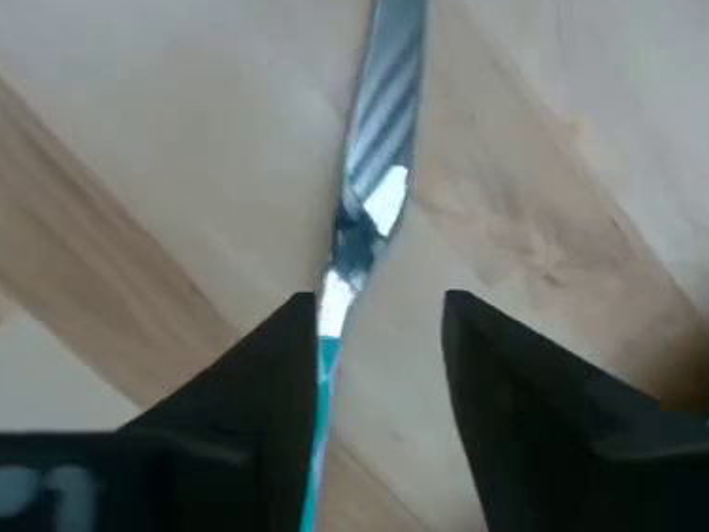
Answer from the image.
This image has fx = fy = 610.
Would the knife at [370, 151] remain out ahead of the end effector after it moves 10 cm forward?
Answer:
No
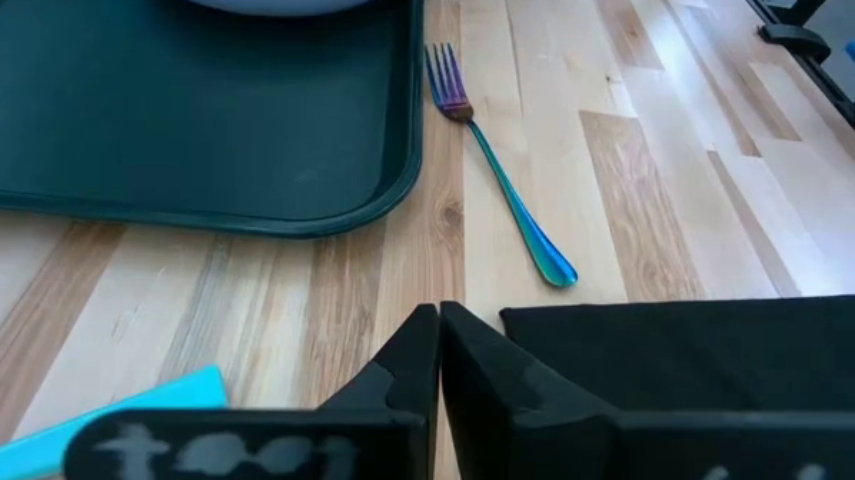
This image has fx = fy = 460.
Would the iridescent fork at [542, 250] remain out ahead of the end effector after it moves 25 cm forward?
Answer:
No
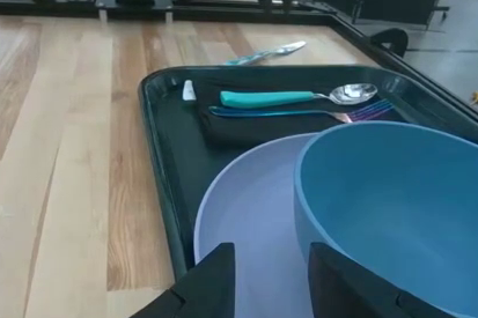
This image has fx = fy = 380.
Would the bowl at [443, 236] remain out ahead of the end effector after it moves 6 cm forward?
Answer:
Yes
